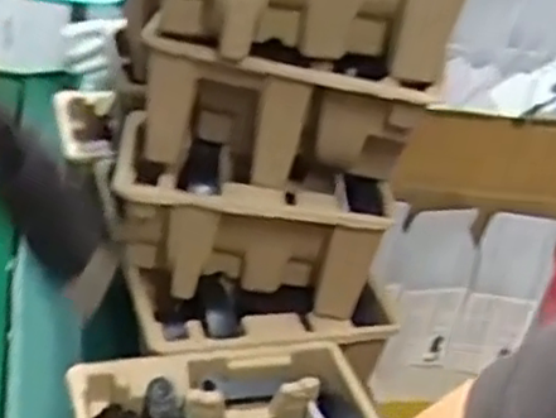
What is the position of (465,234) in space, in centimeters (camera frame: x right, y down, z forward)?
(38.4, 5.5, 185.0)

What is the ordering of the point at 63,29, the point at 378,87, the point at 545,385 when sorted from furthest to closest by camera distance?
1. the point at 63,29
2. the point at 378,87
3. the point at 545,385

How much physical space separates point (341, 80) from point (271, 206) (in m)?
0.113

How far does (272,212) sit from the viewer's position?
2.276 feet

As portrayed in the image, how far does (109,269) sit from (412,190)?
1.025m

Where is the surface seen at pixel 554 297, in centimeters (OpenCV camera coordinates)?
(61.6, 20.2, 202.2)

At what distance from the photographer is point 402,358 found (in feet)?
6.352

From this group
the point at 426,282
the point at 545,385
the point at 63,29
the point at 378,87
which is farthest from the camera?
the point at 426,282

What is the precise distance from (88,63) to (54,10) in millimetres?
108

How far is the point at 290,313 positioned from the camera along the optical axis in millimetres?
762

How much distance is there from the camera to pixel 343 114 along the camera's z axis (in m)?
0.685

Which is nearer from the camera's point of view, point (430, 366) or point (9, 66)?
point (9, 66)

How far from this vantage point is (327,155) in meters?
0.734

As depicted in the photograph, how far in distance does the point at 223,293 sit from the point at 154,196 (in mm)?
128

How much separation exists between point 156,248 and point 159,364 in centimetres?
12.0

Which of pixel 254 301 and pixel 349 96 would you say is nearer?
pixel 349 96

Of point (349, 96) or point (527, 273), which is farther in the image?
point (527, 273)

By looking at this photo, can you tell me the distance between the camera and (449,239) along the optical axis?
1.844 m

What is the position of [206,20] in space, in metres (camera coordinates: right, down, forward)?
(-0.055, -0.139, 0.665)

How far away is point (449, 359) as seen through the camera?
1.943m

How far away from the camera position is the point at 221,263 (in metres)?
0.776

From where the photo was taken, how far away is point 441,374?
1.949 metres

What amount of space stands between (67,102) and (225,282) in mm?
353
